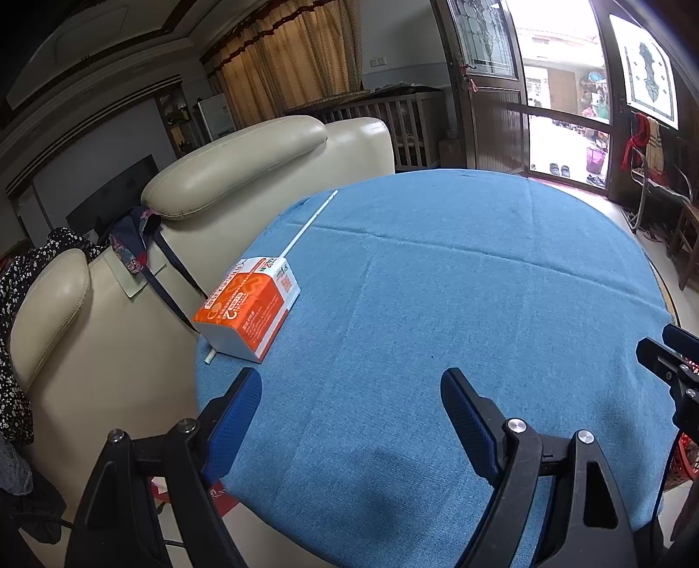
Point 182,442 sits 6.2 cm from the camera.
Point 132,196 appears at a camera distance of 261.0 cm.
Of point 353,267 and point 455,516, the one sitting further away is point 353,267.
